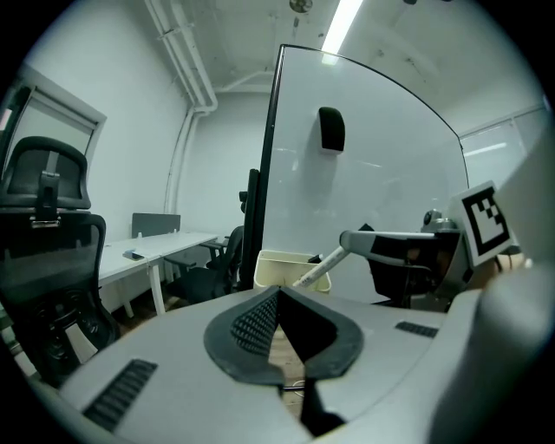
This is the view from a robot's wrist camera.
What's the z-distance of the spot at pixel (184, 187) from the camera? ~177.6 cm.
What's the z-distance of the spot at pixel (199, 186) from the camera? ~178.1 cm.
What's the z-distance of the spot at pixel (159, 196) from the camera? ~140.9 cm.
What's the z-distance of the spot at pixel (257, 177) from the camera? ~26.1 cm.
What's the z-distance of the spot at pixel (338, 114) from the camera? ~23.1 cm.
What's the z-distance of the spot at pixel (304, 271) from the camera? ~22.3 cm.
